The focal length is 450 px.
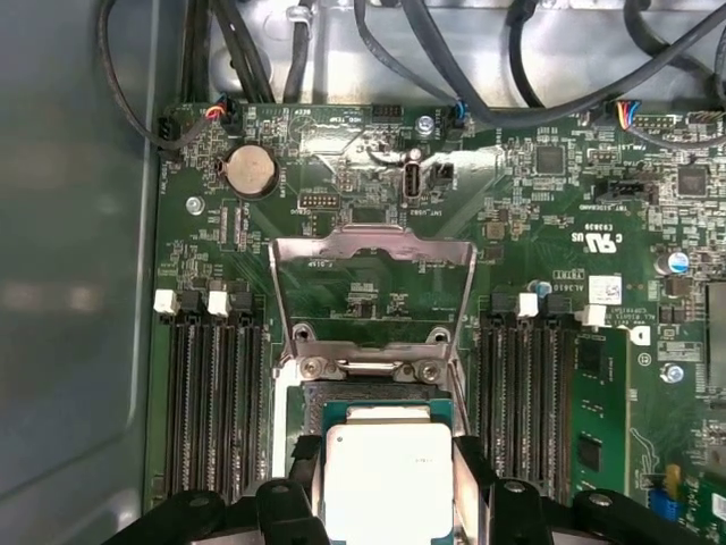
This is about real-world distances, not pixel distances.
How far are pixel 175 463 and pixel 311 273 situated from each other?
3.69 inches

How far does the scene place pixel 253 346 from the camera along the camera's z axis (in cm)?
18.0

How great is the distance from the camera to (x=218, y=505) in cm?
10.3

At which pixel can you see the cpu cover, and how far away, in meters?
[373,241], 0.184 meters

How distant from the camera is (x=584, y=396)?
163 millimetres

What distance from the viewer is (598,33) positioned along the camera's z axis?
0.657 feet

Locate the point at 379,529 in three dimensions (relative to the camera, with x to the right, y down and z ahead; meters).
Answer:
(0.006, 0.085, 0.150)

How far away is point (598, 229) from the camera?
0.18 meters

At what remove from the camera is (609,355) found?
15.2 cm

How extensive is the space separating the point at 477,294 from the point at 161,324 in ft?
0.42

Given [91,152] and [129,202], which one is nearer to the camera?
[91,152]

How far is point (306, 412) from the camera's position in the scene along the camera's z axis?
17.2 cm

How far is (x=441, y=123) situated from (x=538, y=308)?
0.08m

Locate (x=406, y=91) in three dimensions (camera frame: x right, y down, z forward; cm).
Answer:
(2.1, -8.3, 20.0)

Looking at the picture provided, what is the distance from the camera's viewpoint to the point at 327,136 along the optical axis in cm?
18.7

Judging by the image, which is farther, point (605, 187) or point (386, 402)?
point (605, 187)

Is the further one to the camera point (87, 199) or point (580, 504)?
point (87, 199)

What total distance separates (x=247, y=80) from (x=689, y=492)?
0.24 metres
